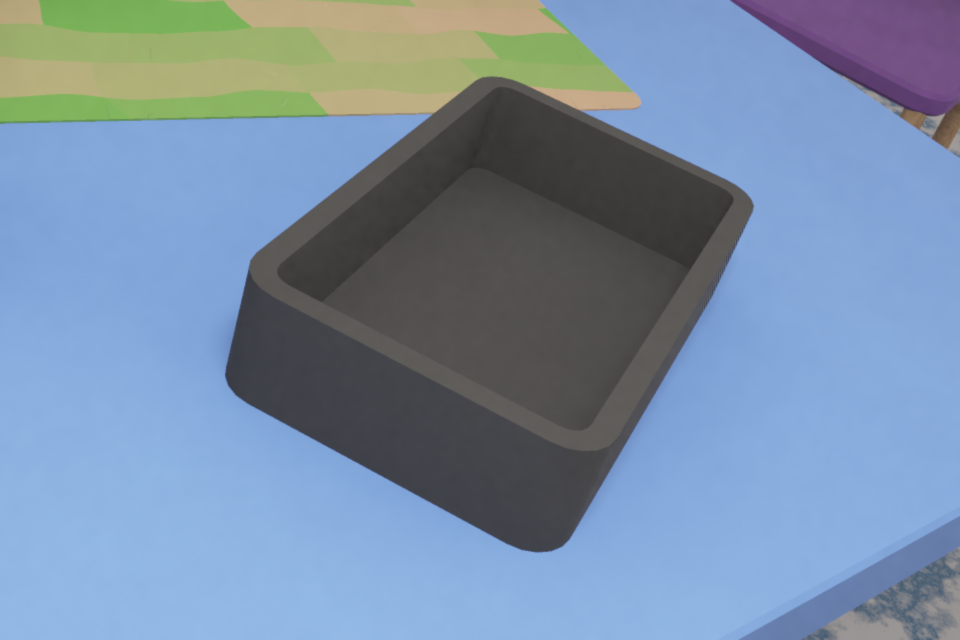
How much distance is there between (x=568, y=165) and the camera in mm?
509

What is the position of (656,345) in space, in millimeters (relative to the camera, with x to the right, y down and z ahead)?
(51, 7, 397)

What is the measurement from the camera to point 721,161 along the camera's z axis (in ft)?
1.952

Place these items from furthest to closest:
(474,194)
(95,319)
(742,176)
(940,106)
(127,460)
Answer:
1. (940,106)
2. (742,176)
3. (474,194)
4. (95,319)
5. (127,460)

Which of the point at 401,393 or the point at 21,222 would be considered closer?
the point at 401,393

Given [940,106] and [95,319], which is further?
[940,106]

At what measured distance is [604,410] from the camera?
1.200 ft

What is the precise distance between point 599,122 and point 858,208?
6.14 inches

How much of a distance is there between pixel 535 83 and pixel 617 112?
39 millimetres

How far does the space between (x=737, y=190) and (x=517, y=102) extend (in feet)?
0.286

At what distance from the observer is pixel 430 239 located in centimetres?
47.4

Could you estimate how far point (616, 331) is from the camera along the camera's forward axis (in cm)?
46.2

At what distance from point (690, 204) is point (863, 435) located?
10.3cm

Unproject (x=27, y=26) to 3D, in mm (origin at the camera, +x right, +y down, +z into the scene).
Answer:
(-171, -111, 515)

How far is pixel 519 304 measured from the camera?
458 millimetres

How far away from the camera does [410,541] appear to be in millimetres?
361

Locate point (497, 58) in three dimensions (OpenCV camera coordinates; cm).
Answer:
(0.8, -11.7, 61.1)

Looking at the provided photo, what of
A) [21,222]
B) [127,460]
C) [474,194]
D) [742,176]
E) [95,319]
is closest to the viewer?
[127,460]

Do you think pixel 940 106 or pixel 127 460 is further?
pixel 940 106

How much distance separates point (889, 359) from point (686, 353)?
0.088 meters

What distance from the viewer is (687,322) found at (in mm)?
418

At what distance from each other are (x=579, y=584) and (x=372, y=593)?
0.193ft

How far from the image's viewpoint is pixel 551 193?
0.518 metres
